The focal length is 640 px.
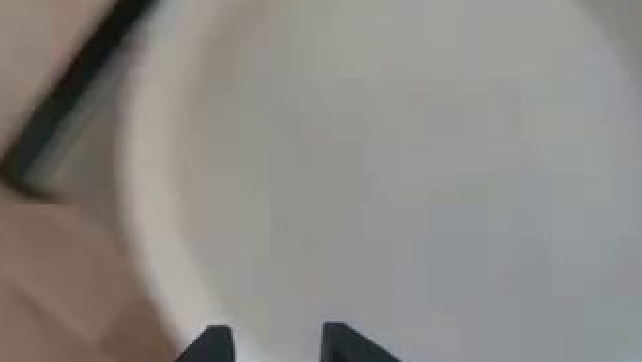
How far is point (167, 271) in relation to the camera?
0.634 feet

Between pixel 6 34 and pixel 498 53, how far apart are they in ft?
0.880

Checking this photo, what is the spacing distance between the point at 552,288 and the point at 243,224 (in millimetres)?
97

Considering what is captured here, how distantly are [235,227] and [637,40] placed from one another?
136 mm

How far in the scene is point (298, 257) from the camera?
0.199 meters

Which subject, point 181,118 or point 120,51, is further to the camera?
point 181,118

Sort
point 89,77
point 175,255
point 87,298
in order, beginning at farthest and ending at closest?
1. point 87,298
2. point 175,255
3. point 89,77

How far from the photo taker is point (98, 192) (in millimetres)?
194

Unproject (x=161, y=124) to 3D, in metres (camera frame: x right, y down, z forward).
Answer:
(-0.051, -0.018, 0.198)

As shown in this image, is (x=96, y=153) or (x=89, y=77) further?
(x=96, y=153)

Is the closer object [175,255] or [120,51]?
[120,51]

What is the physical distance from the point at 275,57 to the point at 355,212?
0.179 ft

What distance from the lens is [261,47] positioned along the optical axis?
204 mm

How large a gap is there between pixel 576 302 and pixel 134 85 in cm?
15.3

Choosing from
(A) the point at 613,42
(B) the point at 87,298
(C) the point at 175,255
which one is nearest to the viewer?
(C) the point at 175,255

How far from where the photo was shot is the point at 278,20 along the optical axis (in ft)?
0.672

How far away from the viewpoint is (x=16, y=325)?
327 millimetres

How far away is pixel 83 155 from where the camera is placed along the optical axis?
19.4cm

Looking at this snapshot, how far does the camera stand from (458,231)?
20.5 cm

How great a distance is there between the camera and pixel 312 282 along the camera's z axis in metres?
0.199

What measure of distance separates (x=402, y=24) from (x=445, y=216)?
61mm

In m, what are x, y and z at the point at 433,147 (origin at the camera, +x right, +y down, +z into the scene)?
(0.034, -0.010, 0.207)

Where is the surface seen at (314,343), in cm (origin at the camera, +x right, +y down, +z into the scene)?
(-0.2, 5.1, 19.7)
